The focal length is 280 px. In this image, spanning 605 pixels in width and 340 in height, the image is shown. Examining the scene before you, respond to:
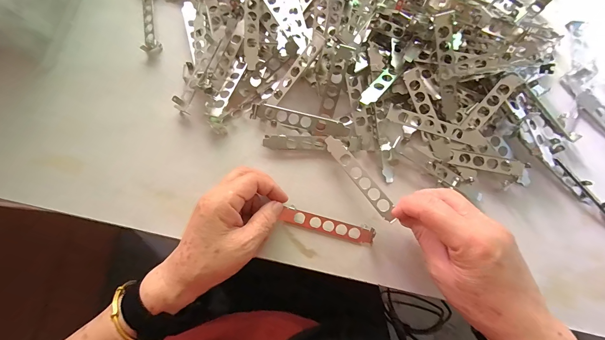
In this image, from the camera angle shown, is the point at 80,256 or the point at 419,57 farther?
the point at 80,256

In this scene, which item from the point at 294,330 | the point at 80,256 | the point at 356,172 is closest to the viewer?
the point at 356,172

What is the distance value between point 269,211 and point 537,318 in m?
0.240

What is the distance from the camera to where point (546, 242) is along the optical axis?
32.7 cm

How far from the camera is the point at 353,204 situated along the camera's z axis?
0.338 meters

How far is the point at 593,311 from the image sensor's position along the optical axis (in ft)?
1.014

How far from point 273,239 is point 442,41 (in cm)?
30.0

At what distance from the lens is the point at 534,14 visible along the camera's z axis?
1.283 feet

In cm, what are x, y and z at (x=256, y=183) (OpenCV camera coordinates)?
(-4.7, 1.4, 28.9)

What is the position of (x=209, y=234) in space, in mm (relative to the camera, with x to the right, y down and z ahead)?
(-85, 59, 256)

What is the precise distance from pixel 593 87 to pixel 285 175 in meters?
0.423

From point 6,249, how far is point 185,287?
2.123 feet

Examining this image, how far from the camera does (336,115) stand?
0.358 meters

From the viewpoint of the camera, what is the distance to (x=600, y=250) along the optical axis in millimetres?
328

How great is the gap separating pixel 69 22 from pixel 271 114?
0.321 m

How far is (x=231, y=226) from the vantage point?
268 mm

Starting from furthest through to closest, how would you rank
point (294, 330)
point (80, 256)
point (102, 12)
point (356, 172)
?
point (80, 256) → point (102, 12) → point (294, 330) → point (356, 172)

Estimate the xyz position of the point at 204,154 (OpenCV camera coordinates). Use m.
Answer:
(-0.121, -0.019, 0.346)

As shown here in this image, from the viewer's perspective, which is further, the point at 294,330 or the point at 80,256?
the point at 80,256

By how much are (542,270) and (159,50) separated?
1.788 ft

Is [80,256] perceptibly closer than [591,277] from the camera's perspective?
No

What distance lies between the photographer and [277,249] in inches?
12.58

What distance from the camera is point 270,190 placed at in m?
0.299
